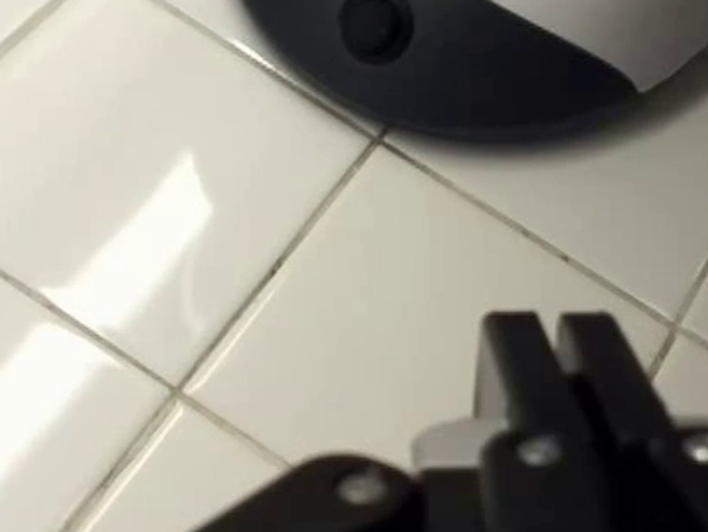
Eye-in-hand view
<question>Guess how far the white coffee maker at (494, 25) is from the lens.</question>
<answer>0.391m.</answer>
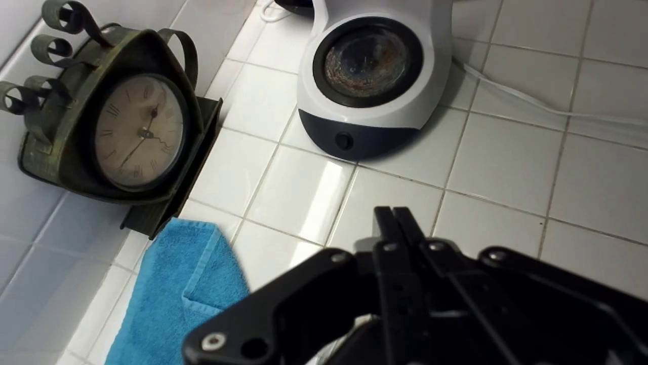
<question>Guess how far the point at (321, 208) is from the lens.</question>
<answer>0.461m.</answer>
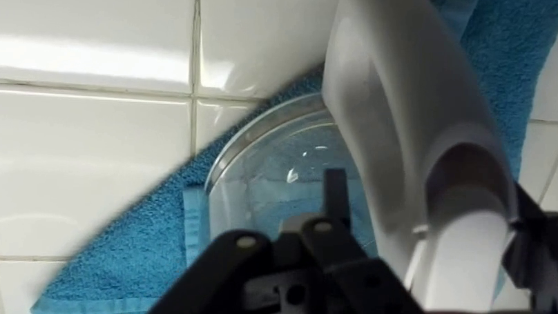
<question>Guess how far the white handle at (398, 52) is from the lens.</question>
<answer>0.165m.</answer>
